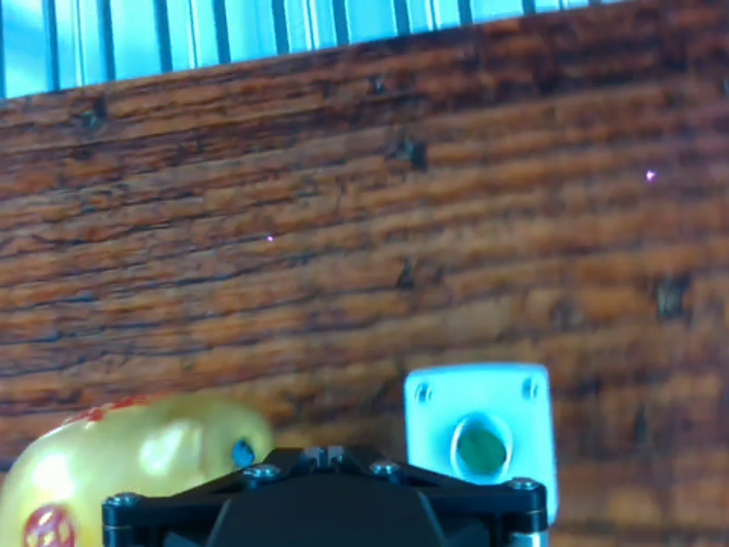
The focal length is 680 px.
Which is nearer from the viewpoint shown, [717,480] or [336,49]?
[717,480]

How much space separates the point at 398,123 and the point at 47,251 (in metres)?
0.249

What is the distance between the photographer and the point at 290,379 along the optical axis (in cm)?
43.1

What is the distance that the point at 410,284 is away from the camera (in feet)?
1.418

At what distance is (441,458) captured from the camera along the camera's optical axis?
1.127ft

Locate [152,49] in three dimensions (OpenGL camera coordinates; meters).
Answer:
(-0.145, 0.153, -0.466)

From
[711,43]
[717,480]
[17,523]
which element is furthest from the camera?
[711,43]

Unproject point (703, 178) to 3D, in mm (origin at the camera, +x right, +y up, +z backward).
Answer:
(204, 57, -427)

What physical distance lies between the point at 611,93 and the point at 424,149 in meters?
0.119

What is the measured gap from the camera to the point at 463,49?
44.8cm

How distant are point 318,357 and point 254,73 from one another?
0.193 m

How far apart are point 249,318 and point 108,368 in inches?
3.89

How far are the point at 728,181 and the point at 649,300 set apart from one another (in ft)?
0.281

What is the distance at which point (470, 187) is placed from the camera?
0.437m

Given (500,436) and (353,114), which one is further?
(353,114)

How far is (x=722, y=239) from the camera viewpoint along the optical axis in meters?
0.422

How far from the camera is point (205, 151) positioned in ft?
1.487

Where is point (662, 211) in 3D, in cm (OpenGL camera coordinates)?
(18.0, 3.7, -42.6)

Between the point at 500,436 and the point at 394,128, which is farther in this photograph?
the point at 394,128

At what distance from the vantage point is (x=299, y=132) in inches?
17.70

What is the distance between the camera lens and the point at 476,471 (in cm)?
33.4

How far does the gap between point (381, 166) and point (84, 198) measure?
0.201 metres

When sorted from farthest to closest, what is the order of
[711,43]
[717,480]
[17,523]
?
[711,43] > [717,480] > [17,523]
